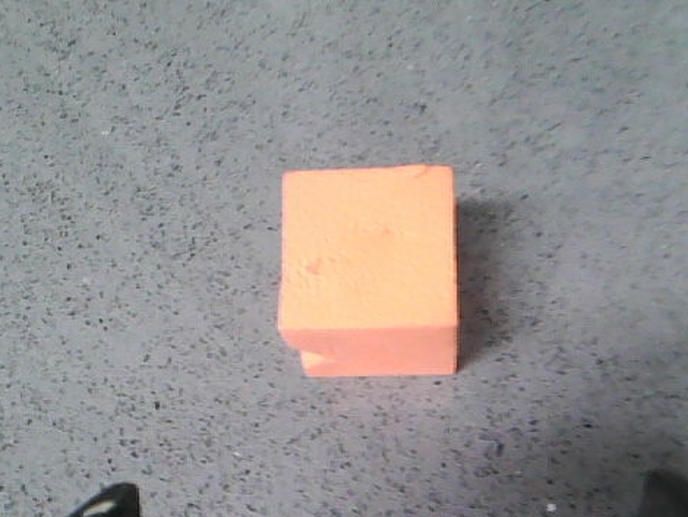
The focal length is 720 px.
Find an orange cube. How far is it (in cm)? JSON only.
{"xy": [369, 300], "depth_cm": 23.7}
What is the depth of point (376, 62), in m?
0.344
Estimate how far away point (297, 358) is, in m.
0.298
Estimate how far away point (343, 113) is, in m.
0.335
